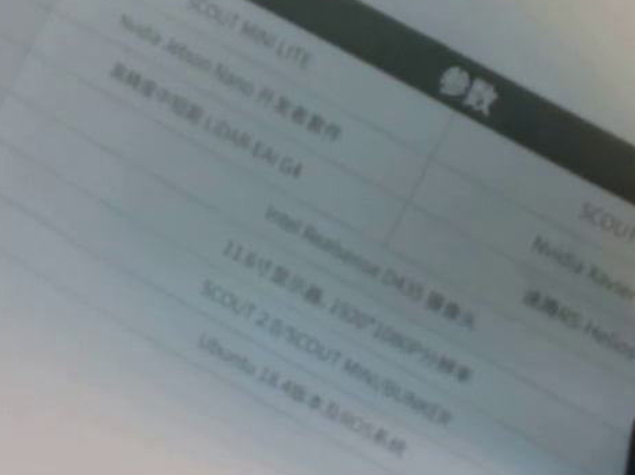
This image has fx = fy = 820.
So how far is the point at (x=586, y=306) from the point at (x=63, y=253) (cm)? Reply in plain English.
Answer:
Straight-line distance, the point at (x=586, y=306) to the point at (x=63, y=253): 8.8 cm.
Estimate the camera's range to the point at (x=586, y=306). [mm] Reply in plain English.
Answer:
The z-distance from the camera to the point at (x=586, y=306) is 129 mm.
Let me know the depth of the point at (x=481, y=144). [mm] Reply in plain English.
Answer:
The point at (x=481, y=144) is at a depth of 134 mm.
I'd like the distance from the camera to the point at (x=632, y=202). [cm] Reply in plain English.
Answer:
From where the picture was taken, the point at (x=632, y=202) is about 12.9 cm away.
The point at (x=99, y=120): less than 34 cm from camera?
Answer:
yes
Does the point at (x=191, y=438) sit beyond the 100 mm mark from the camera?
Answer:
yes
